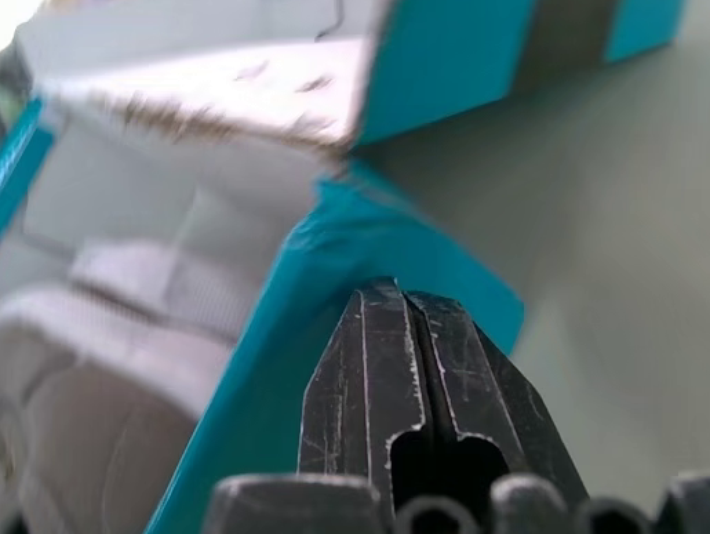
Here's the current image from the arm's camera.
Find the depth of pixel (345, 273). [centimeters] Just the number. 9.0
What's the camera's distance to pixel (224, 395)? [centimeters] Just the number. 8.2
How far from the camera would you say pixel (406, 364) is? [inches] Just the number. 2.6
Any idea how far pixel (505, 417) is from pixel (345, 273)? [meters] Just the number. 0.037
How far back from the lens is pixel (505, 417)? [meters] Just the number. 0.062
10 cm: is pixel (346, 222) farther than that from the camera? No.
